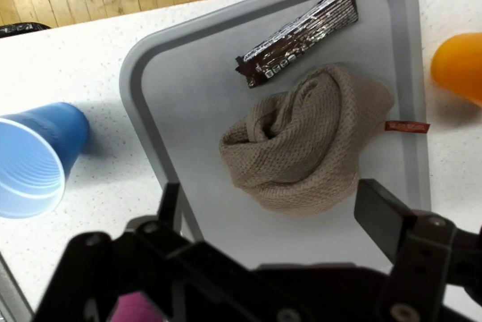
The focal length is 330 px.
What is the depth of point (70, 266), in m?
0.093
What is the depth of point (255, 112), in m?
0.329
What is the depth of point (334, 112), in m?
0.300
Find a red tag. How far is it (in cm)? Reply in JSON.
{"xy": [393, 125], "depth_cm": 36.8}
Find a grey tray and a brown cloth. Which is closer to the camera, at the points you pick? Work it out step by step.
Grey tray: at (187, 96), depth ≈ 35.5 cm
Brown cloth: at (290, 148), depth ≈ 29.5 cm
Comparison: 29.5 < 35.5
Closer: brown cloth
